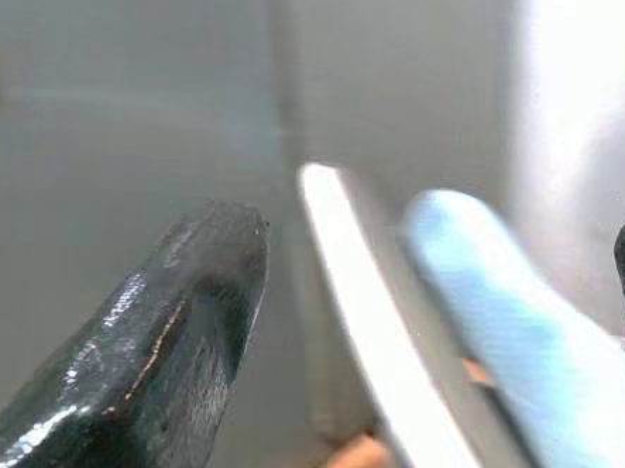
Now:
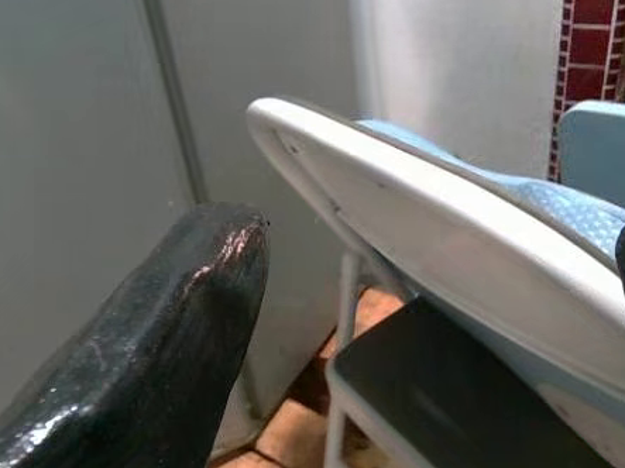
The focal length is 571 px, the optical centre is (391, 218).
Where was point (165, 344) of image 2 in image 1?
on the gripper
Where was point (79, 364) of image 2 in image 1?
on the gripper
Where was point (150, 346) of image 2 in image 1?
on the gripper
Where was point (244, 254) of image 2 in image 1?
on the gripper
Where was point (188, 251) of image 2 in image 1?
on the gripper
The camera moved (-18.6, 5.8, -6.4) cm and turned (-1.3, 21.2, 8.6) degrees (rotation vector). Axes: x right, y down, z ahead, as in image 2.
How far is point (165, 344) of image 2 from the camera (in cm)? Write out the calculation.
In image 1: it moves with the camera, so can't triangulate
Estimated depth ≈ 6.5 cm
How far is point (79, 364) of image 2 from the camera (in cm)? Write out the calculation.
In image 1: it moves with the camera, so can't triangulate
Estimated depth ≈ 6.0 cm
